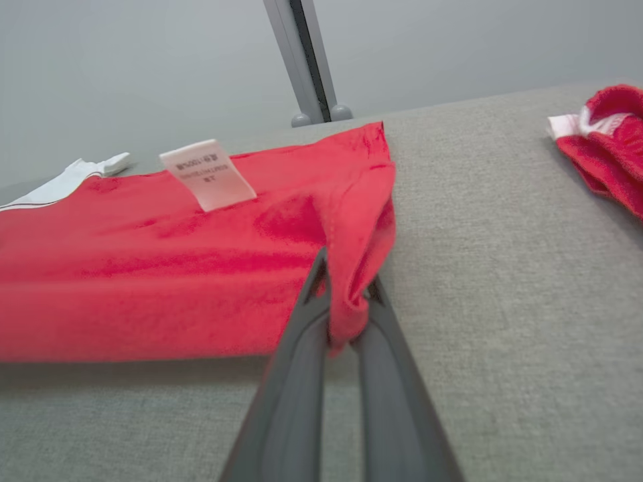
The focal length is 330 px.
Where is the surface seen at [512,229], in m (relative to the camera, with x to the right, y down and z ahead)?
(0.101, -0.006, 0.166)

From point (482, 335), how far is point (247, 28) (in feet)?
1.867

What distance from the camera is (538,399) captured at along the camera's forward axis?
113mm

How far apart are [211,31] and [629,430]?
648 mm

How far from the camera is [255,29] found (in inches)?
20.38

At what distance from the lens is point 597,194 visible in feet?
0.547

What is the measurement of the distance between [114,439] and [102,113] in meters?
0.692

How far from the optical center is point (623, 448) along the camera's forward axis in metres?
0.097

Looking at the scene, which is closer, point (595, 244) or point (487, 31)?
point (595, 244)

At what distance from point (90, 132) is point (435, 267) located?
30.68 inches

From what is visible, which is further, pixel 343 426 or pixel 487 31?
pixel 487 31

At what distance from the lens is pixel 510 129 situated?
0.232 m

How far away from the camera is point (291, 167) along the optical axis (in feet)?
0.797

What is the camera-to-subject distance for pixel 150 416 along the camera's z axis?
151 mm

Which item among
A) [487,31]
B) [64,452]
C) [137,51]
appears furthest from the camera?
[137,51]

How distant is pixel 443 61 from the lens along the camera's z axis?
0.517 m

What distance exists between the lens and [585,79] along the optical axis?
498 millimetres

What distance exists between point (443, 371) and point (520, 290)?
0.053 metres

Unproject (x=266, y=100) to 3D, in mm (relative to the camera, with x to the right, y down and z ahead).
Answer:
(-100, -257, 598)

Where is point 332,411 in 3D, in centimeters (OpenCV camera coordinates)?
(0.4, 6.6, 12.8)

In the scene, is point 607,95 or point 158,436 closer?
point 158,436

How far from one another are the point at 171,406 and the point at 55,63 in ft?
2.332

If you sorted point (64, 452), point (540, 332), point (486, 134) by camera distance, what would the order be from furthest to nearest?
point (486, 134) → point (64, 452) → point (540, 332)
